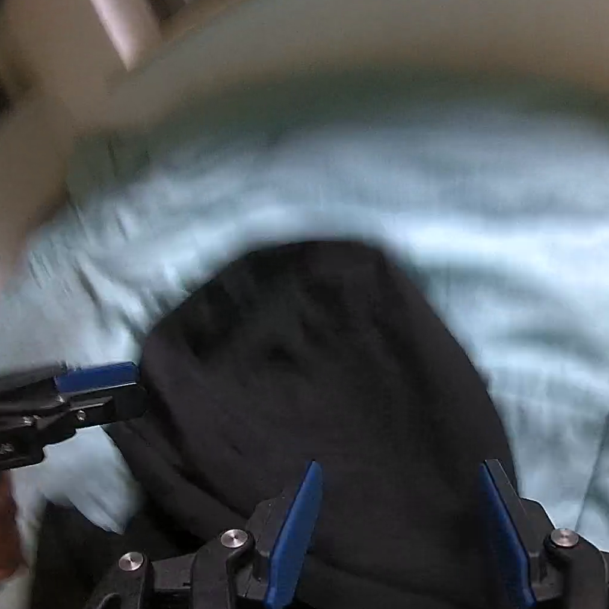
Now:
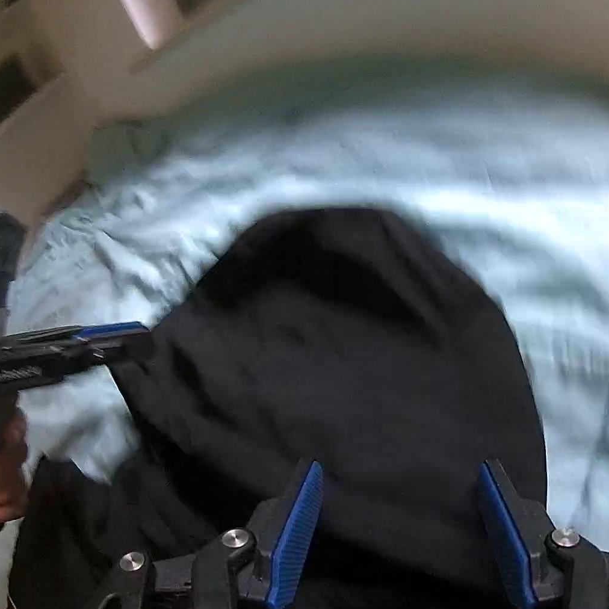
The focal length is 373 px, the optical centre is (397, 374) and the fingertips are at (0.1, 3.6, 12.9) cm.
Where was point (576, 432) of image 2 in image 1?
[567, 478]
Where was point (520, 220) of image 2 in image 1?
[513, 256]
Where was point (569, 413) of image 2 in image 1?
[560, 460]
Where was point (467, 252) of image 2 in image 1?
[457, 293]
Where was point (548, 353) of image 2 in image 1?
[541, 401]
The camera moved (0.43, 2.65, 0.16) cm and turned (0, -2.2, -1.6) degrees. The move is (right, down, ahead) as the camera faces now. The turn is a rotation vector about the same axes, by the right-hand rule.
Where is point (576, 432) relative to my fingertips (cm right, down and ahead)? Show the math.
Match in image 1: (567, 478)
Lens distortion: too large to triangulate
Depth ≈ 15.6 cm
Right of the camera ≈ 8.2 cm
Down from the camera ≈ 2.6 cm
From the fingertips = (right, down, depth) − fingertips = (8.2, 2.6, 15.6) − (0.1, 3.6, 12.9) = (8.1, -1.0, 2.7) cm
Would closing now pinch that exact spot? no
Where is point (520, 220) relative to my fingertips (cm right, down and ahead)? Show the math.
Match in image 1: (513, 256)
Lens distortion: too large to triangulate
Depth ≈ 21.2 cm
Right of the camera ≈ 7.8 cm
Down from the camera ≈ -9.7 cm
From the fingertips = (right, down, depth) − fingertips = (7.8, -9.7, 21.2) − (0.1, 3.6, 12.9) = (7.7, -13.3, 8.3) cm
Would closing now pinch that exact spot? no
